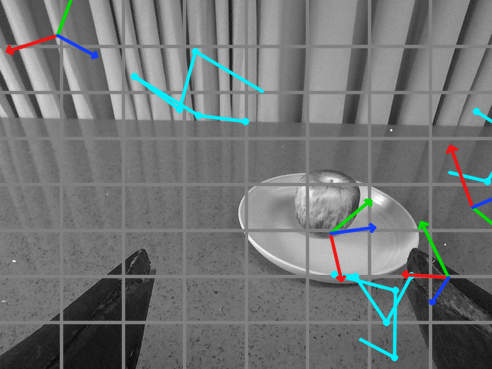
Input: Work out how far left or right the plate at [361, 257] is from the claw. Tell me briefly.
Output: About 11.1 centimetres to the right, I think.
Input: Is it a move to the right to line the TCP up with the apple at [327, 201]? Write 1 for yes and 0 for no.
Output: 1
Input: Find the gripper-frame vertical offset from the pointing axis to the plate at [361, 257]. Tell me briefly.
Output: About 15.0 centimetres down.
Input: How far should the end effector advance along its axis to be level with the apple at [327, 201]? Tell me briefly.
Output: About 18.3 centimetres along the axis.
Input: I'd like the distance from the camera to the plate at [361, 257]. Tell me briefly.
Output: Close to 31.5 centimetres.
